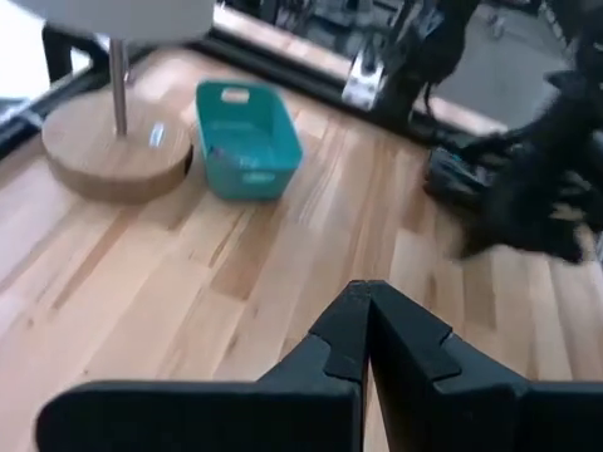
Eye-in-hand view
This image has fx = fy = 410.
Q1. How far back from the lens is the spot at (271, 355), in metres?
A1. 0.355 m

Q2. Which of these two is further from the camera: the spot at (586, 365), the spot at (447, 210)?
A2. The spot at (447, 210)

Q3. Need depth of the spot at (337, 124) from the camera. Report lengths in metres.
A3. 0.618 m

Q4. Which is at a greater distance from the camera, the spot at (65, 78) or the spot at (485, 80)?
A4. The spot at (485, 80)

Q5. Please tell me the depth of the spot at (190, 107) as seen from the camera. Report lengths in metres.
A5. 0.556 m

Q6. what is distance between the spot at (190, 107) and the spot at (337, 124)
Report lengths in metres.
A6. 0.211 m

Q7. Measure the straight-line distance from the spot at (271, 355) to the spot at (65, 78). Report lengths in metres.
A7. 0.411 m

